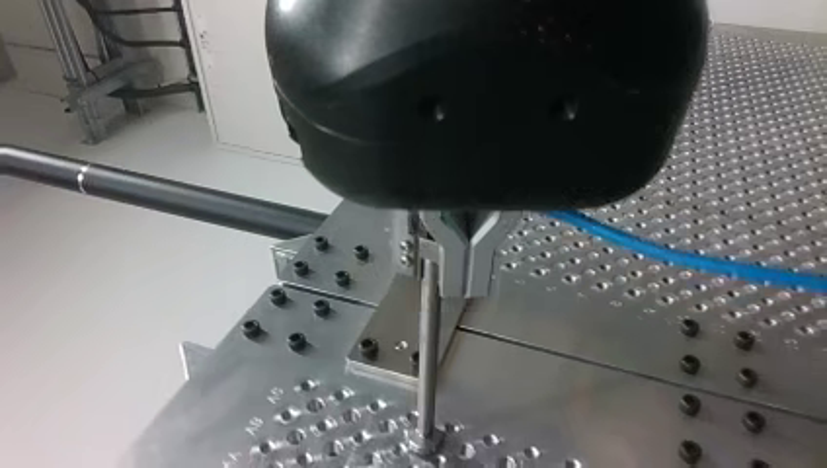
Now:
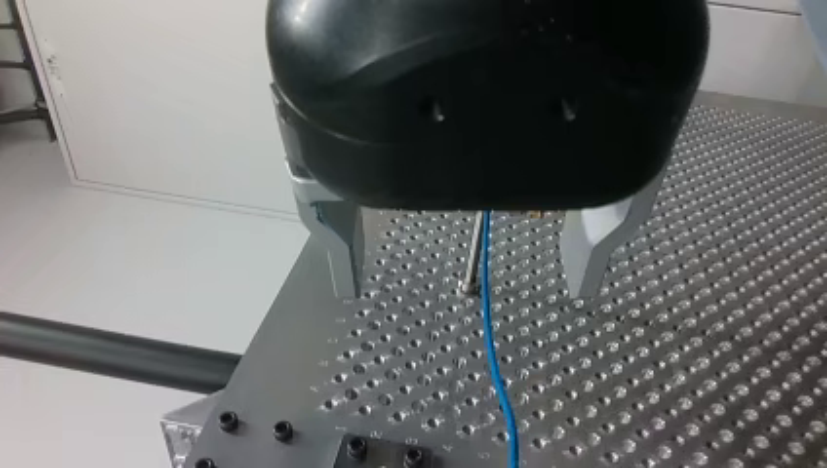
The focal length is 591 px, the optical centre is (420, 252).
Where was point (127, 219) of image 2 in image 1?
[259, 178]
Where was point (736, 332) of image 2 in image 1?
[785, 222]
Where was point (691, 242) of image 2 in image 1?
[759, 155]
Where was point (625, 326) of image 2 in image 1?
[673, 211]
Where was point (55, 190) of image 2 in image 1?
[201, 152]
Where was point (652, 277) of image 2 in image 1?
[711, 178]
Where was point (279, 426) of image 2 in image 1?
[358, 247]
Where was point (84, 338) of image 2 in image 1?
[218, 197]
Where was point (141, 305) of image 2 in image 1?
[266, 250]
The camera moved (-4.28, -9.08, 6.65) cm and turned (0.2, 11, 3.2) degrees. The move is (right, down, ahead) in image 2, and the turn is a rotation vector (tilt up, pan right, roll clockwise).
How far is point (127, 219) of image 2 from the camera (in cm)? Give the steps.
Same point in image 1: (259, 178)
Lens distortion: small
With the camera's turn undone = (259, 178) rotated by (-0.2, -11, -3.2) degrees = (125, 188)
Shift in y = 188 - 219 = -31 px
Pixels from centre = 188 - 252 = -64 px
Depth = (focal length * move down - pixels from centre * move ahead) / shift = (591 * (-9.08) - (-64) * 6.65) / (-31) = (-5366.28 - (-425.6)) / (-31) = -4940.68 / (-31) = 159.4 cm
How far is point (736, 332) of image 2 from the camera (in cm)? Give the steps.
Same point in image 1: (785, 222)
Lens distortion: small
With the camera's turn undone = (785, 222) rotated by (-0.2, -11, -3.2) degrees = (641, 211)
Shift in y = 211 - 332 = -121 px
Pixels from centre = 211 - 252 = -41 px
Depth = (focal length * move down - pixels from centre * move ahead) / shift = (591 * (-9.08) - (-41) * 6.65) / (-121) = (-5366.28 - (-272.65)) / (-121) = -5093.63 / (-121) = 42.1 cm
